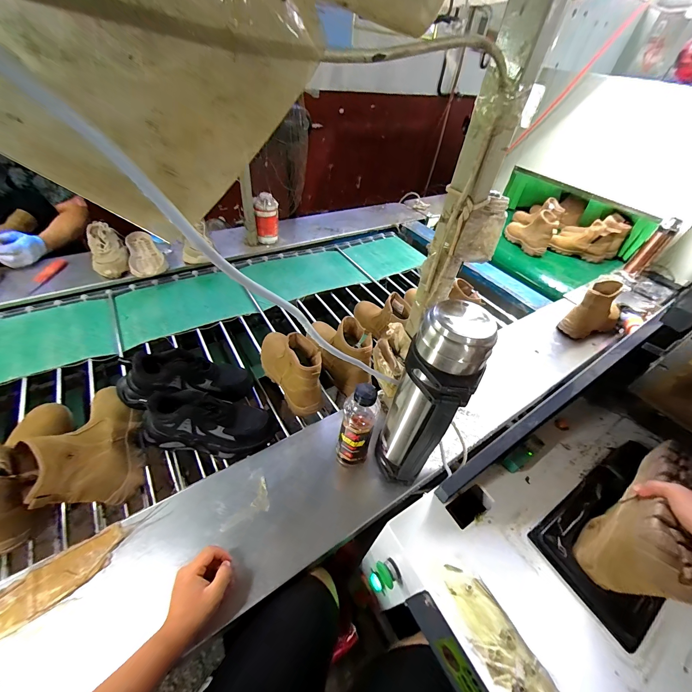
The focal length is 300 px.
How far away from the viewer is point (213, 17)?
0.524 feet

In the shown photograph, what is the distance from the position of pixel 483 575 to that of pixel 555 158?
1.947 m

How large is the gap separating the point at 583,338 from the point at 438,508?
900 mm

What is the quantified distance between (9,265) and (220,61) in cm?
107.7

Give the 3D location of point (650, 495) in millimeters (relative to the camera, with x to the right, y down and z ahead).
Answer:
(402, 197, 397)

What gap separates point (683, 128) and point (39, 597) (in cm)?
234.9

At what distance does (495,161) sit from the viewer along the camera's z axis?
14.57 inches

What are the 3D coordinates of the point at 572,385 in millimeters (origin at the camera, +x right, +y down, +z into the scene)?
(379, 66, 501)

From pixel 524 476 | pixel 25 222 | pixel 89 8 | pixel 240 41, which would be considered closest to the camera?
pixel 89 8

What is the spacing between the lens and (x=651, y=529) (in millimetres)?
356

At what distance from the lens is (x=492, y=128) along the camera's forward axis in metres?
0.347

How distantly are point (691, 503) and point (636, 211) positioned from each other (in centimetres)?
162.3

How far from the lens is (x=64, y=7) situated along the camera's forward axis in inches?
5.34

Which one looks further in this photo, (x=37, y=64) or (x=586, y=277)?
(x=586, y=277)

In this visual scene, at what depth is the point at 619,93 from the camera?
132.7 centimetres

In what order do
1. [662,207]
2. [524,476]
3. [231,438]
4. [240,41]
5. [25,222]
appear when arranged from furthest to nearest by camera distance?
[662,207] → [25,222] → [231,438] → [524,476] → [240,41]

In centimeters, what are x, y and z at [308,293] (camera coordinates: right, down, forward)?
(-13.5, -18.8, 107.7)

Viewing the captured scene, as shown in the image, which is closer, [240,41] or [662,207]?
[240,41]

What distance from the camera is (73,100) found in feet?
0.503

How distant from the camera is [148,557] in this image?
1.645ft

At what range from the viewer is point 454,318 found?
1.321 ft

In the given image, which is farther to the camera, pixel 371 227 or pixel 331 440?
pixel 371 227

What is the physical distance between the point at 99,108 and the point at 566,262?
179.0cm
